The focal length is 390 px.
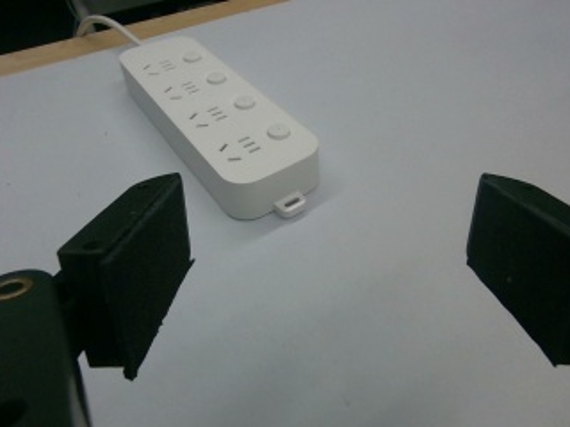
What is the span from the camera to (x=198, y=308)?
0.198m

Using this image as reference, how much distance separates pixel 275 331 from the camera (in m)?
0.188

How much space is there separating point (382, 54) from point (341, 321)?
1.018ft

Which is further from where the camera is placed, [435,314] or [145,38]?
[145,38]

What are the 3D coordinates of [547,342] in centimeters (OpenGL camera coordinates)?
(5.5, -2.7, -7.8)

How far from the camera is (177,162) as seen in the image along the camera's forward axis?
27.9 cm

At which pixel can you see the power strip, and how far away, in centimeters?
[218, 125], 25.8 centimeters

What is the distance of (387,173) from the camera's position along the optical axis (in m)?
0.267

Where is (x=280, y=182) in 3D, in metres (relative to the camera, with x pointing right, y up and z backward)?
(-0.002, 0.019, -0.231)

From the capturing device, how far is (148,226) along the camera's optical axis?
0.084 metres

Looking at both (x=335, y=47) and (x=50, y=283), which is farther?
(x=335, y=47)

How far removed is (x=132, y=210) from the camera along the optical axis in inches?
3.38

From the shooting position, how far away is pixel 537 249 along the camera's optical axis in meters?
0.080

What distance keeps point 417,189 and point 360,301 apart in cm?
9.9

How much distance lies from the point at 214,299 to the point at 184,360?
33 mm

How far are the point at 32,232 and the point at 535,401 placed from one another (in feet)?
0.916

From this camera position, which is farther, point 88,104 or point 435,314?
point 88,104

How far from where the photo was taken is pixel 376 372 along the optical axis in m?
0.172
